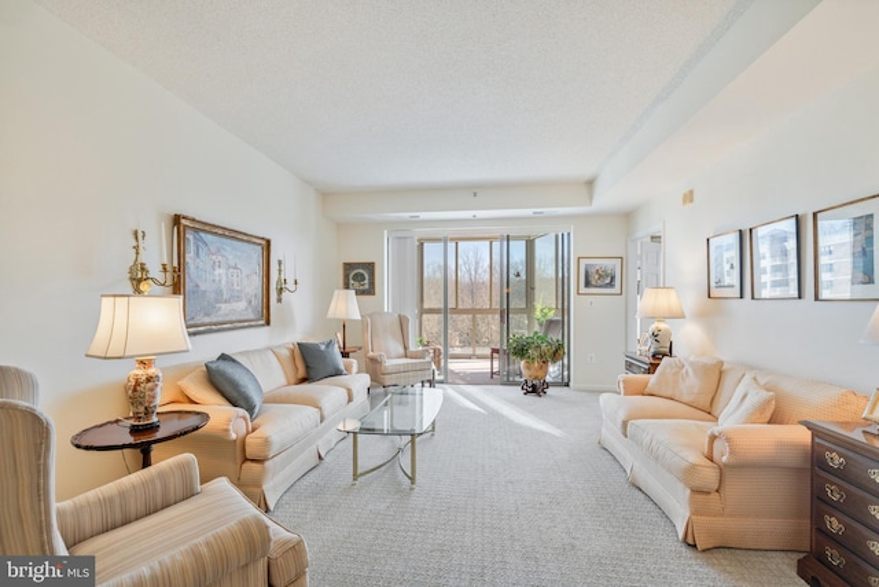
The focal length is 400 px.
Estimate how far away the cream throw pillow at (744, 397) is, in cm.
228.9
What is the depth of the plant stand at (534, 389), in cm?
532.6
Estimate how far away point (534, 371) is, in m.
5.301
